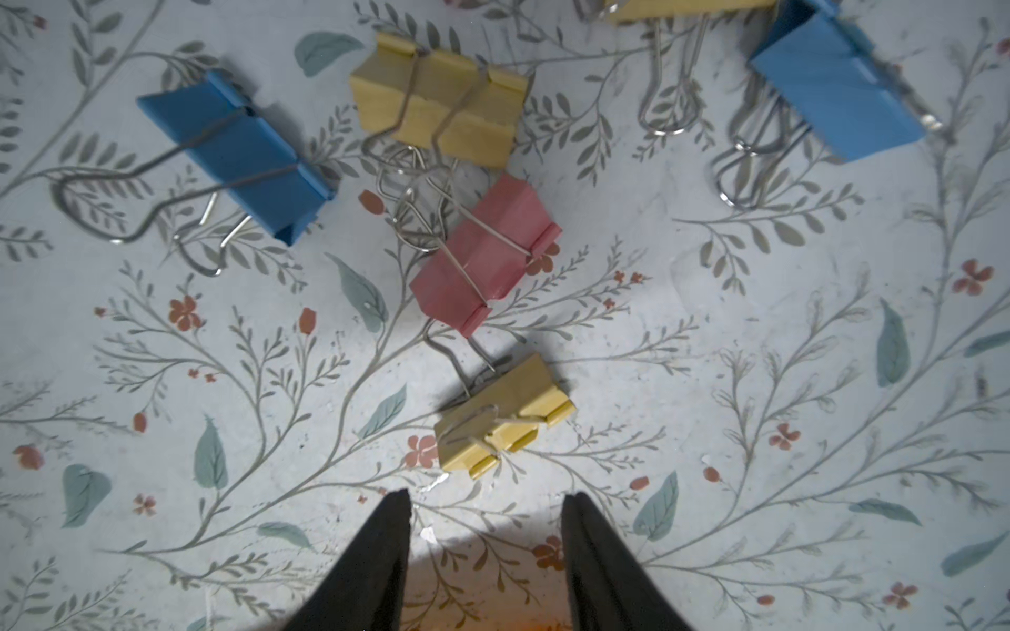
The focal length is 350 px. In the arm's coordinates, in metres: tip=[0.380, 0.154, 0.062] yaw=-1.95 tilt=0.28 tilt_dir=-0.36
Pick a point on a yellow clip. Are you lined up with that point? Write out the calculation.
Yellow clip: pixel (503, 421)
Spot straight below the gripper: (492, 443)
Error right in the image ≈ 0.004 m
Error up in the image ≈ 0.009 m
Image right, in the arm's axes = (cos(yaw), sin(yaw)) = (cos(-1.95), sin(-1.95)) = (-0.370, -0.929)
Image up, in the arm's axes = (-sin(yaw), cos(yaw)) = (0.929, -0.370)
Move = error right × image right + error up × image up = 0.004 × (-0.370, -0.929) + 0.009 × (0.929, -0.370) = (0.007, -0.007) m
New position = tip + move = (0.380, 0.154) + (0.007, -0.007) = (0.387, 0.147) m
Distance to move = √(0.007² + (-0.007)²) = 0.010 m
Lined up (within 0.02 m)? 0.010 < 0.02, so yes
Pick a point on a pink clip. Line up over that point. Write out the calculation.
Pink clip: pixel (487, 256)
Spot straight below the gripper: (492, 443)
Error right in the image ≈ -0.002 m
Error up in the image ≈ 0.063 m
Image right, in the arm's axes = (cos(yaw), sin(yaw)) = (cos(-1.95), sin(-1.95)) = (-0.370, -0.929)
Image up, in the arm's axes = (-sin(yaw), cos(yaw)) = (0.929, -0.370)
Move = error right × image right + error up × image up = -0.002 × (-0.370, -0.929) + 0.063 × (0.929, -0.370) = (0.059, -0.021) m
New position = tip + move = (0.380, 0.154) + (0.059, -0.021) = (0.439, 0.133) m
Distance to move = √(0.059² + (-0.021)²) = 0.063 m
Lined up already (within 0.02 m)? 0.063 ≥ 0.02, so no
